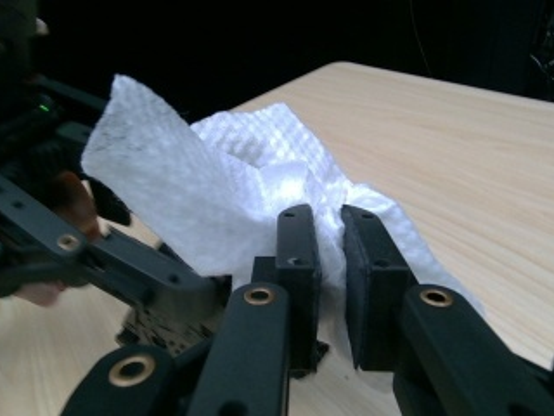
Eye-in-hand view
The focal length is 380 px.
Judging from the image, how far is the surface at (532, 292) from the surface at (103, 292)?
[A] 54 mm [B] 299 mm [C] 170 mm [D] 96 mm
B
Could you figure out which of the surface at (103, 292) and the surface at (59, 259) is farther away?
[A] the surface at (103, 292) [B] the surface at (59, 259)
A
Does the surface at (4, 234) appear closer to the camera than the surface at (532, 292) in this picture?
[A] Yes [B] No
A
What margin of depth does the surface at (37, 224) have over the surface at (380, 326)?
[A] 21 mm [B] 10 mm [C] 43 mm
C
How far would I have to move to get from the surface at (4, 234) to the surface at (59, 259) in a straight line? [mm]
24 mm
